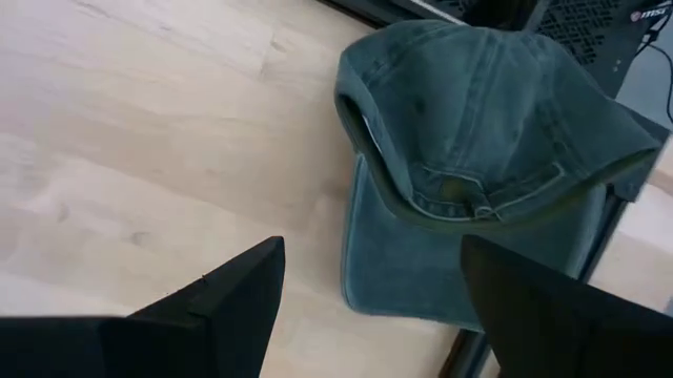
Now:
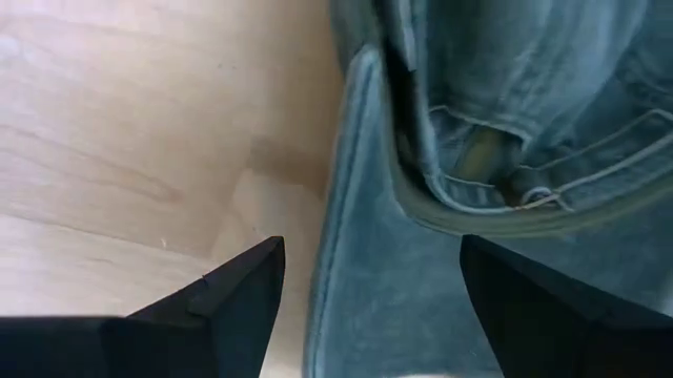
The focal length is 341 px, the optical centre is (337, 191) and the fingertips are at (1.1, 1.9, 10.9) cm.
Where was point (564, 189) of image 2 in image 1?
[499, 208]
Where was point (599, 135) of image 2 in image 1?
[528, 174]
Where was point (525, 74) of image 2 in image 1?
[453, 148]
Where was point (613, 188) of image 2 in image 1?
[526, 208]
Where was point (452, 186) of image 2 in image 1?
[431, 205]
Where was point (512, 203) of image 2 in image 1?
[470, 215]
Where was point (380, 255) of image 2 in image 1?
[382, 238]
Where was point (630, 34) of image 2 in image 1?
[519, 124]
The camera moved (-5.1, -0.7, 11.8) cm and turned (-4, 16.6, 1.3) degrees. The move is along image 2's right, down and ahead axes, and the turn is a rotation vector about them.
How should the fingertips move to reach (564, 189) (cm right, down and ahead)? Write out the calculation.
Same point in image 1: (499, 208)
Lens distortion: small
Without the rotation = (499, 208) rotated by (4, -16.6, -1.3) degrees = (390, 181)
Disparity in x = 390 - 564 = -174 px
Pixels from centre = 390 - 337 = 53 px
Depth = (focal length * move right - pixels from centre * move ahead) / disparity = (341 * (-5.1) - 53 * 11.8) / (-174) = (-1739.1 - 625.4) / (-174) = -2364.5 / (-174) = 13.6 cm
Right of the camera = (x - centre x) * depth / focal length = (564 - 337) * 13.6 / 341 = 9.1 cm
Down from the camera = (y - centre y) * depth / focal length = (189 - 191) * 13.6 / 341 = -0.1 cm
From the fingertips = (right, down, depth) - fingertips = (9.1, -0.1, 13.6) - (1.1, 1.9, 10.9) = (8.0, -2.0, 2.7) cm
Between the fingers? no
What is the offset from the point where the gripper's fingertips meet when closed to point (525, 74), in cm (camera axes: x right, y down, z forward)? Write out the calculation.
Same point in image 1: (453, 148)
Lens distortion: small
Without the rotation = (453, 148) rotated by (4, -16.6, -1.3) degrees = (349, 125)
Disparity in x = 349 - 525 = -176 px
Pixels from centre = 349 - 337 = 12 px
Depth = (focal length * move right - pixels from centre * move ahead) / disparity = (341 * (-5.1) - 12 * 11.8) / (-176) = (-1739.1 - 141.6) / (-176) = -1880.7 / (-176) = 10.7 cm
Right of the camera = (x - centre x) * depth / focal length = (525 - 337) * 10.7 / 341 = 5.9 cm
Down from the camera = (y - centre y) * depth / focal length = (74 - 191) * 10.7 / 341 = -3.7 cm
From the fingertips = (right, down, depth) - fingertips = (5.9, -3.7, 10.7) - (1.1, 1.9, 10.9) = (4.8, -5.6, -0.2) cm
Between the fingers? no
